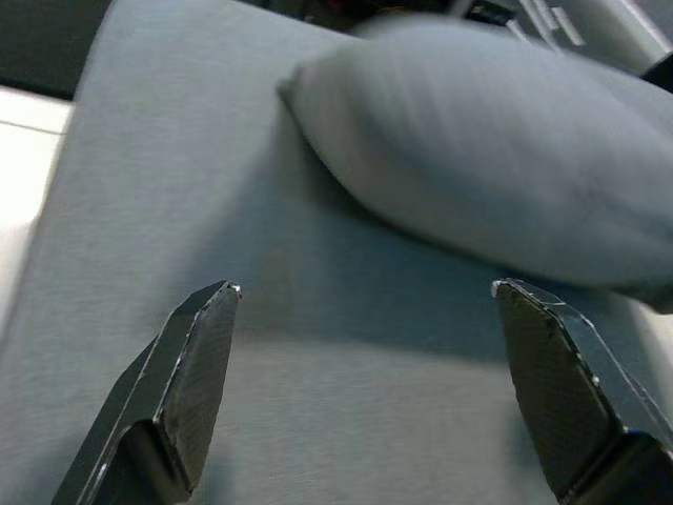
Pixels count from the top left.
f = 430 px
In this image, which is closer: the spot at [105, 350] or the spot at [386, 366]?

the spot at [105, 350]

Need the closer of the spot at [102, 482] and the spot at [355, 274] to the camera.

the spot at [102, 482]

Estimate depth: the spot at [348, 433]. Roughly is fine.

around 199 millimetres

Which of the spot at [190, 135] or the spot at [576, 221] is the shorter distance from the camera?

the spot at [576, 221]

